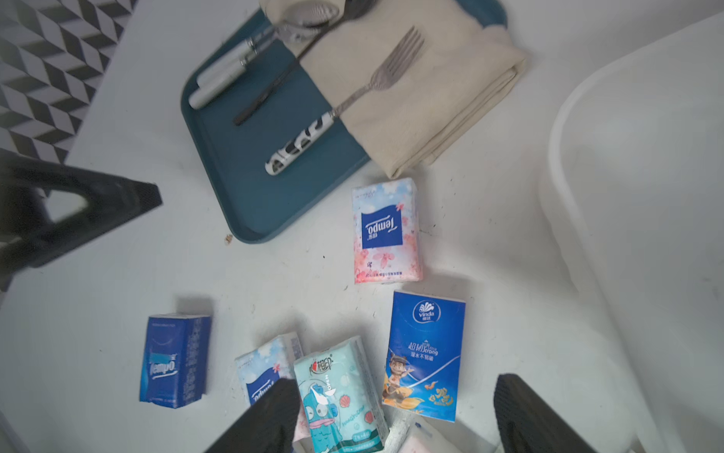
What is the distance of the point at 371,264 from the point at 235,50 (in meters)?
0.269

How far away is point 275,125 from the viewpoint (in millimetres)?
277

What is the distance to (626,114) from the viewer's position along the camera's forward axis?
18.0 centimetres

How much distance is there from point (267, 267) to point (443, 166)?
18.5cm

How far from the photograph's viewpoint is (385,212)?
0.208 metres

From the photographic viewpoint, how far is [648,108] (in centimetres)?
17.7

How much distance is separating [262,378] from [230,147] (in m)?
0.221

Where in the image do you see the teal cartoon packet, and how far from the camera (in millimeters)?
(336, 397), 187 millimeters

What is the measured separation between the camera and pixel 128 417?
0.282 metres

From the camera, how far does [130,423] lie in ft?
0.921

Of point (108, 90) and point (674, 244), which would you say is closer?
point (674, 244)

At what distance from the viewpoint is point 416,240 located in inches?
7.89

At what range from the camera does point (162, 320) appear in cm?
25.3

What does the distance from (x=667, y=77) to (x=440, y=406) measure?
265 mm

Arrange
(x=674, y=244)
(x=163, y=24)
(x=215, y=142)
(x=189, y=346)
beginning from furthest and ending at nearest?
(x=163, y=24) > (x=215, y=142) > (x=189, y=346) > (x=674, y=244)

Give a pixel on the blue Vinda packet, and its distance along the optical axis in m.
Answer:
(425, 356), 0.176 m

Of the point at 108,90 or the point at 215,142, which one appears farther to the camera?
the point at 108,90

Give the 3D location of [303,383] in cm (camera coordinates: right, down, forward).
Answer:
(-4.3, 11.1, 19.4)

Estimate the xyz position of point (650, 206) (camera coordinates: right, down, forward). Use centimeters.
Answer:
(20.6, -1.4, 17.4)
